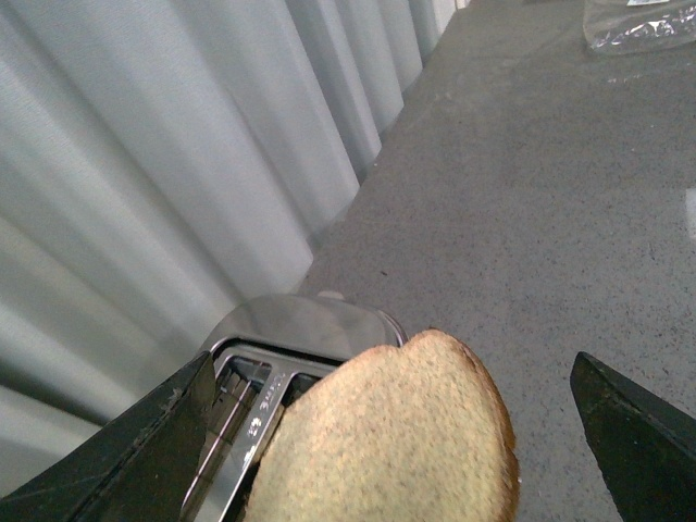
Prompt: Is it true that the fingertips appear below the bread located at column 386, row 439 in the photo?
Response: No

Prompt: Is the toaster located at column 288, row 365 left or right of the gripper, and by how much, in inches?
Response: Left 1.8 inches

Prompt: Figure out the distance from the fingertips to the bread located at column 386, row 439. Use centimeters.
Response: About 8.5 centimeters

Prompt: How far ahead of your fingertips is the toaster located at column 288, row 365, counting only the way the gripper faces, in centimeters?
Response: About 12.8 centimeters

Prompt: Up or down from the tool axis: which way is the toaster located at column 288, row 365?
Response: Down

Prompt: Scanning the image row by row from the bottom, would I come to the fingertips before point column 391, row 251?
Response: Yes

